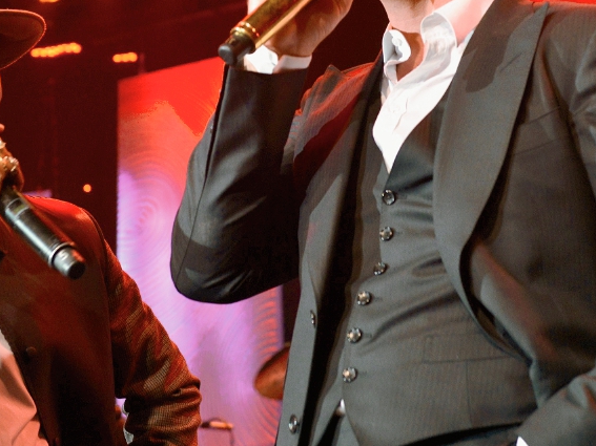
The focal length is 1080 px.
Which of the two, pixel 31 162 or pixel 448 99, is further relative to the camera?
pixel 31 162

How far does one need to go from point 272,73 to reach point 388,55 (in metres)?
0.23

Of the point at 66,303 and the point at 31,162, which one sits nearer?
the point at 66,303

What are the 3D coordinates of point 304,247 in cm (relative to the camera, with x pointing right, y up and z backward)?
(1, -4, -167)

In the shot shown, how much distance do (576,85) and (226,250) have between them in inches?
23.8

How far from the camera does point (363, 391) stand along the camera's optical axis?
146 centimetres

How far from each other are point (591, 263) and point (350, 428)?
389mm

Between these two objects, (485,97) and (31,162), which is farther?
(31,162)

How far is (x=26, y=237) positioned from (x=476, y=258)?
2.22ft

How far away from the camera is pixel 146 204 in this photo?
23.6 ft

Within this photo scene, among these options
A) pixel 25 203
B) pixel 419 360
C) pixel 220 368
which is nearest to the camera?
pixel 419 360

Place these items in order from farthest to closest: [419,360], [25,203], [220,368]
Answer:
[220,368]
[25,203]
[419,360]

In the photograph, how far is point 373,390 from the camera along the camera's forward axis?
145 centimetres

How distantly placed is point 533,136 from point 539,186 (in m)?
0.08

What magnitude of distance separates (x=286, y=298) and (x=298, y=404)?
5.17 meters

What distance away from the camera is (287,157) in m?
1.86

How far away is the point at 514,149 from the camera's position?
1.49 metres

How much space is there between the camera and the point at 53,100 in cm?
761

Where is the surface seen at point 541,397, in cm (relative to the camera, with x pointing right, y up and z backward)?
(30, -21, -135)

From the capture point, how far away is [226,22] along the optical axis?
23.5 feet

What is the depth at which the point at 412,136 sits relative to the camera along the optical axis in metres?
1.59

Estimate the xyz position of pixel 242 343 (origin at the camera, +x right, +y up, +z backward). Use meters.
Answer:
(-0.35, -0.76, -6.86)

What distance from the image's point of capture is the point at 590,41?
1.52 metres
